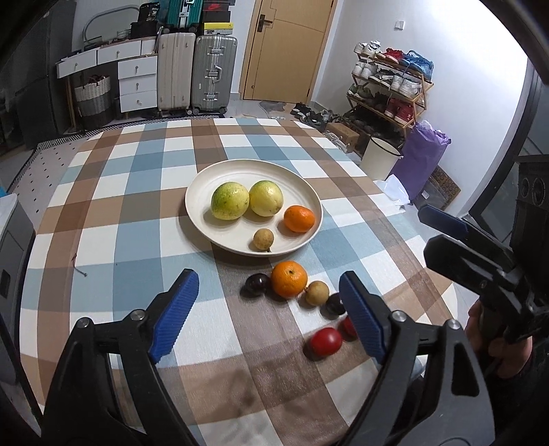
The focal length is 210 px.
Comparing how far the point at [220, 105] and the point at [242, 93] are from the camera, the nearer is the point at [220, 105].
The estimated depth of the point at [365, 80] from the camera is 1.3 m.
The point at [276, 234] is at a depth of 0.3 m.
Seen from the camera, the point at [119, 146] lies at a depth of 0.4 m.
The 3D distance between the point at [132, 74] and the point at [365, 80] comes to 1.8 m.
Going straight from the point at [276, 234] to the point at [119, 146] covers 0.4 m.
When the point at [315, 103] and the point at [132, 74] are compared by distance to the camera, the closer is the point at [132, 74].
